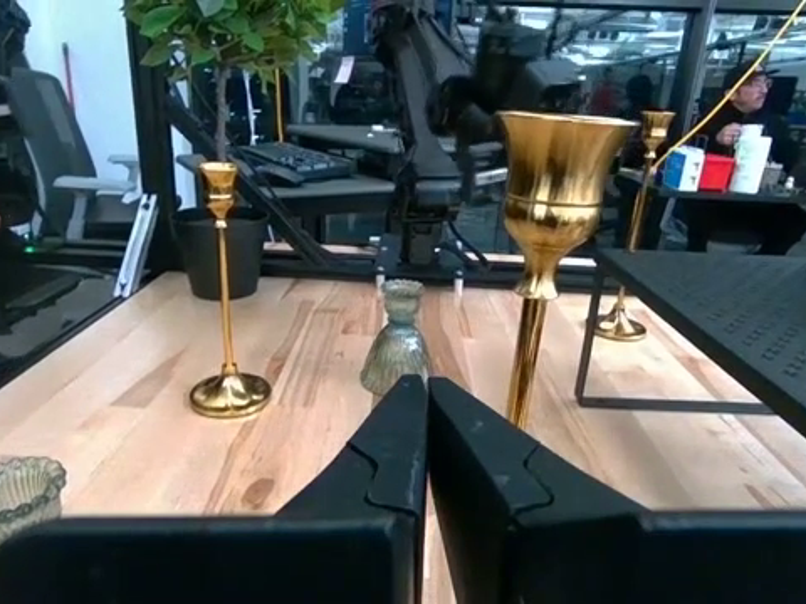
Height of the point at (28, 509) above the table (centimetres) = 9
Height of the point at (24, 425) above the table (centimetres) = 0
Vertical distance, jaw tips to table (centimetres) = 19
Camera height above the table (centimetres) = 25
